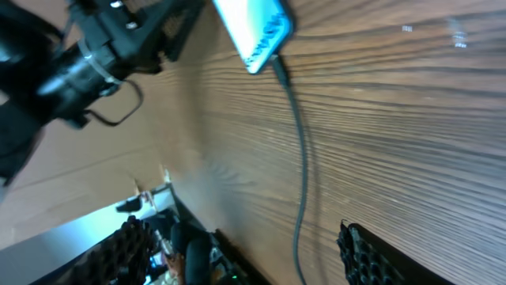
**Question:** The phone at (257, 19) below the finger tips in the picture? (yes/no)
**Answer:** No.

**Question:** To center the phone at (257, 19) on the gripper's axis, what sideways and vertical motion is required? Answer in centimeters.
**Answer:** The gripper should go 0.4 centimeters right and 7.5 centimeters up.

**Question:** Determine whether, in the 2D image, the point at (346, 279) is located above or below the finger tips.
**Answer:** The point at (346, 279) appears below the finger tips in the 2D image.

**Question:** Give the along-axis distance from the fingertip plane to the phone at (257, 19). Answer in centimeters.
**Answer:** 15.0 centimeters in the pointing direction.

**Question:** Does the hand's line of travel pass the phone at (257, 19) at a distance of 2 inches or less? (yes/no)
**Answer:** no

